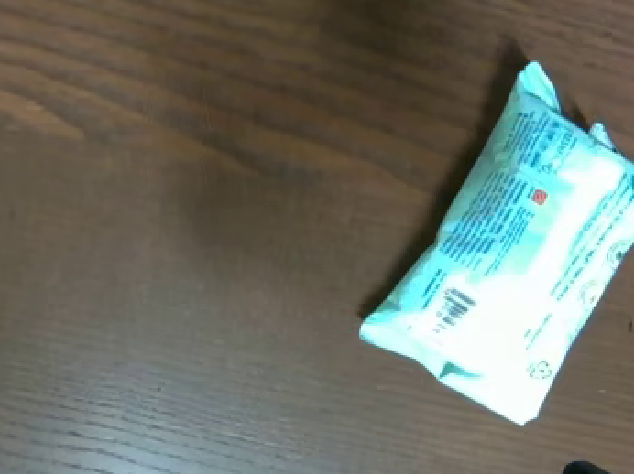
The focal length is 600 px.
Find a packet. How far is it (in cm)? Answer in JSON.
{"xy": [486, 310], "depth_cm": 23.9}
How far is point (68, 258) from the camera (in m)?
0.26
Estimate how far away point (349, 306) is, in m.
0.26
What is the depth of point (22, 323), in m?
0.26
